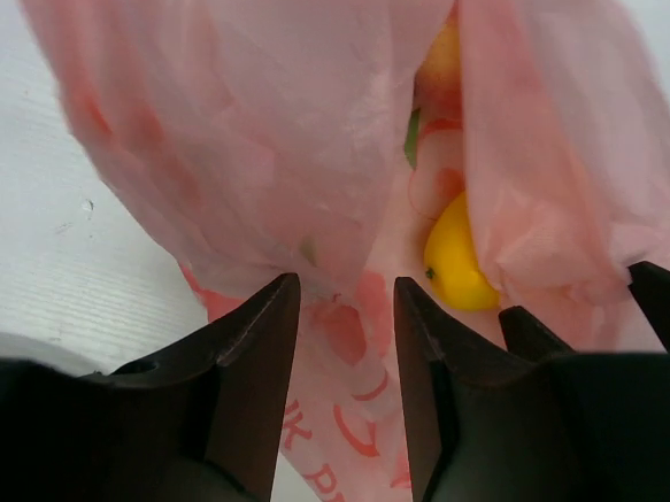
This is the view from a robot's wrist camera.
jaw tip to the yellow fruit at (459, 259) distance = 0.08 m.
